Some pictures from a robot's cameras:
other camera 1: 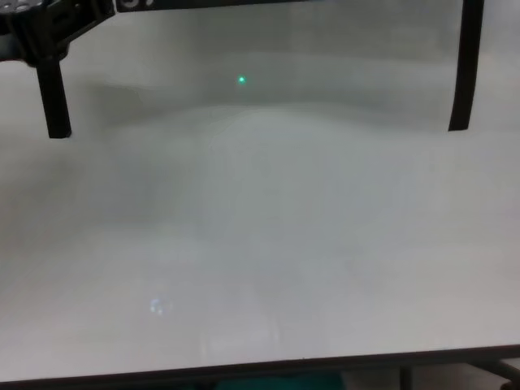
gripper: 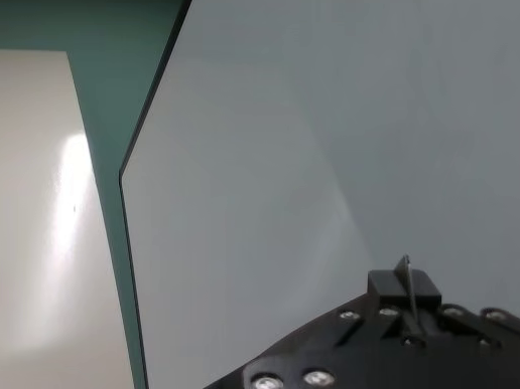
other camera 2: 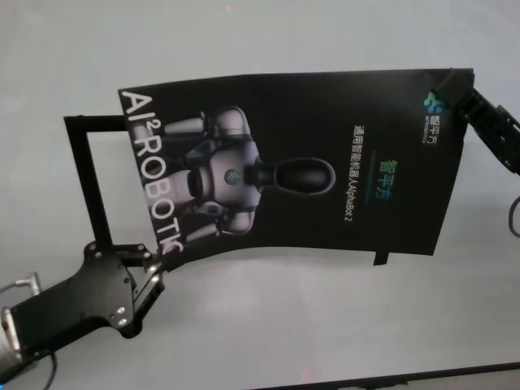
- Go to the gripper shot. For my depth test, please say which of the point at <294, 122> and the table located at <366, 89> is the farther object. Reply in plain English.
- The more distant is the point at <294, 122>.
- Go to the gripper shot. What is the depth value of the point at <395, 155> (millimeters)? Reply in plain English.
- 328 millimeters from the camera.
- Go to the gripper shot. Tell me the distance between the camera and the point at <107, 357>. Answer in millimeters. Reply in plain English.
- I'd estimate 1239 millimeters.
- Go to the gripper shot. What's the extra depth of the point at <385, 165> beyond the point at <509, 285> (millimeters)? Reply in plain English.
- The point at <385, 165> is 74 millimeters farther back.
